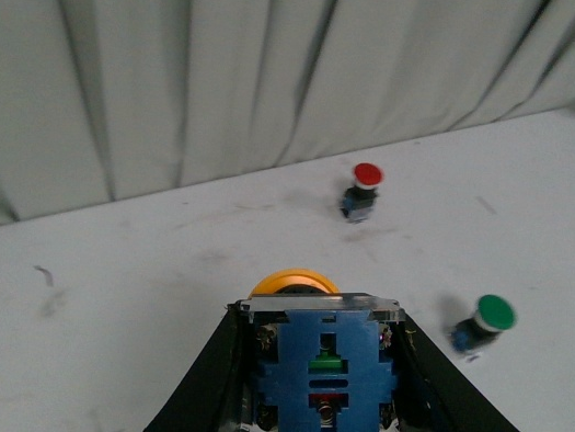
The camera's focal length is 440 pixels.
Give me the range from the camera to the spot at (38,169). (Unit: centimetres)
The camera is 44.4 cm from the spot at (38,169).
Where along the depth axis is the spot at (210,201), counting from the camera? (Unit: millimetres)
573 mm.
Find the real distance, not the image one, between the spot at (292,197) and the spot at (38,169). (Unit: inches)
The distance is about 12.2 in.
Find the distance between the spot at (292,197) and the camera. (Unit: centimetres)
Depth: 60.0 cm.
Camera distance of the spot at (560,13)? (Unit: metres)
Somewhere near 0.600 m.
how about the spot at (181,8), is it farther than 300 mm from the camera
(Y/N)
Y
